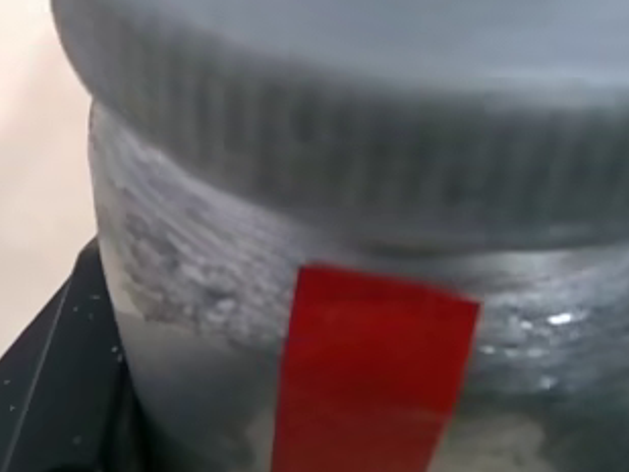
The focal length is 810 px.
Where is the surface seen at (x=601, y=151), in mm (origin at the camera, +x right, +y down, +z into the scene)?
(17, -5, 49)

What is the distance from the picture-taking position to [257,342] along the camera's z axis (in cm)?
5.5

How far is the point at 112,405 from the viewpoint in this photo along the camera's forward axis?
62 millimetres

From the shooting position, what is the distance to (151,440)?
6.7 cm

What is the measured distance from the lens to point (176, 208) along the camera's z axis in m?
0.054

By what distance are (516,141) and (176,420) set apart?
33 millimetres

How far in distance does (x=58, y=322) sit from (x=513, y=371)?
38 mm

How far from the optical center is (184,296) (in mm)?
55

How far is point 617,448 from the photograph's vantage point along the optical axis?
0.060 metres

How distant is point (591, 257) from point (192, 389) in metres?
0.029

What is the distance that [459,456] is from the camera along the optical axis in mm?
57

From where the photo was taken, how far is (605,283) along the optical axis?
5.5 cm

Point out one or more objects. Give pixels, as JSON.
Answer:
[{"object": "lid", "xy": [452, 23]}]

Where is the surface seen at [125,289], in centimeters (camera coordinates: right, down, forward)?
(-1.4, 0.4, 5.9)

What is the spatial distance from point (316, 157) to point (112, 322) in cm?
2.8
